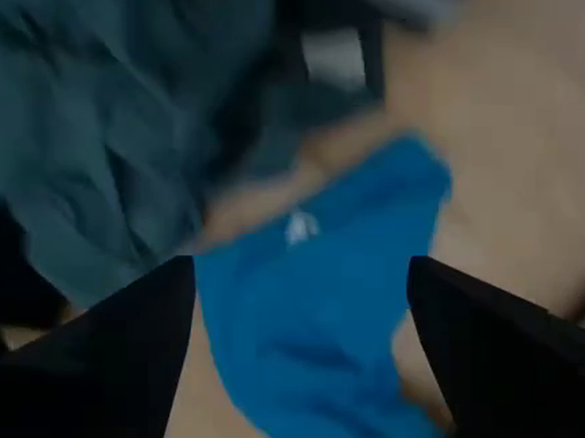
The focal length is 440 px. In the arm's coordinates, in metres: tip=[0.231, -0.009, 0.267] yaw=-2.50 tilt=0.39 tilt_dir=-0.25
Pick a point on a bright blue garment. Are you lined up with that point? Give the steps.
Bright blue garment: pixel (301, 285)
Spot straight below the gripper: (350, 202)
Offset right in the picture ≈ -0.038 m
Offset up in the picture ≈ -0.070 m
Picture right, in the arm's axes = (cos(yaw), sin(yaw)) = (cos(-2.50), sin(-2.50)) = (-0.801, -0.598)
Picture up, in the arm's axes = (-sin(yaw), cos(yaw)) = (0.598, -0.801)
Move = offset right · picture right + offset up · picture up = -0.038 · (-0.801, -0.598) + (-0.070) · (0.598, -0.801) = (-0.011, 0.079) m
Target = tip + move = (0.231, -0.009) + (-0.011, 0.079) = (0.220, 0.070) m
Length of the move = √((-0.011)² + 0.079²) = 0.080 m
Lined up (within 0.02 m)? 0.080 ≥ 0.02, so no
